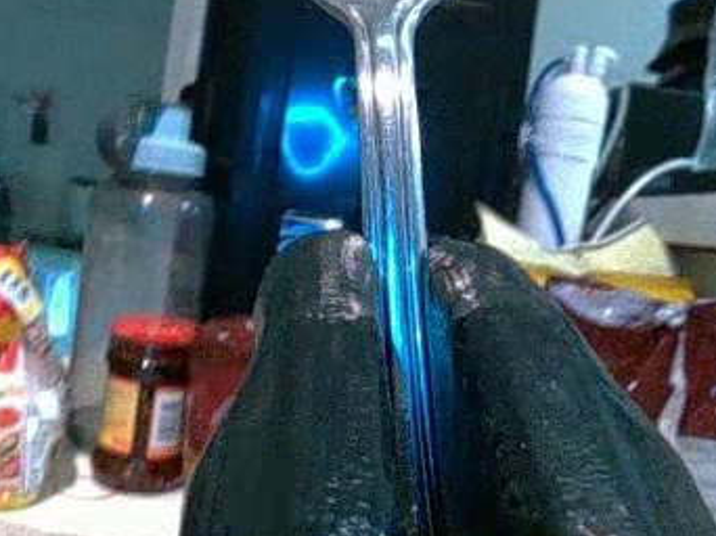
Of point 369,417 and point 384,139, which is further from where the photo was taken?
point 384,139

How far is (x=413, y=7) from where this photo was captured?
11.6cm

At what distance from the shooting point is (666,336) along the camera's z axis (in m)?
0.456

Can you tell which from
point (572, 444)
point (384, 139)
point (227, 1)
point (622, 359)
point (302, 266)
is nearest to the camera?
point (572, 444)

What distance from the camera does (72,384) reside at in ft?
1.880

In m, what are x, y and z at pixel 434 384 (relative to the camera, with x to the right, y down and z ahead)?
(0.007, 0.011, 0.084)

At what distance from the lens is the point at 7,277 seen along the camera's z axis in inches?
19.47

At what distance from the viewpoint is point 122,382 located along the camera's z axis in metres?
0.531

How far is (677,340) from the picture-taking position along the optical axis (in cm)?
45.5

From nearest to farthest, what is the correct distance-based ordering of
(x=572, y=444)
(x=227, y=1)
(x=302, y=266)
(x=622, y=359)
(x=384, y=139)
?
(x=572, y=444)
(x=302, y=266)
(x=384, y=139)
(x=622, y=359)
(x=227, y=1)

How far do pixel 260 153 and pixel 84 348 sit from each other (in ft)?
0.681

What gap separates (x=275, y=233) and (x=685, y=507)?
63.5cm

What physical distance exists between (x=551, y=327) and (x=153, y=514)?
47.5cm

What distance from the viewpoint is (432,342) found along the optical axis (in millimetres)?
86

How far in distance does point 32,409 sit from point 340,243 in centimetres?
44.0

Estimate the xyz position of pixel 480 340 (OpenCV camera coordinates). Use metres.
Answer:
(0.010, 0.006, 0.073)

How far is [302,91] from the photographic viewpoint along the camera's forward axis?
0.683m

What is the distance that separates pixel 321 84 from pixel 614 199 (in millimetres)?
278

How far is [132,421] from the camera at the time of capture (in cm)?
52.8

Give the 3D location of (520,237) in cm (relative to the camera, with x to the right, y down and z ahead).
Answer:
(12.4, -2.4, 65.7)

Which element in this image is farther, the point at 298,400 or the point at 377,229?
the point at 377,229
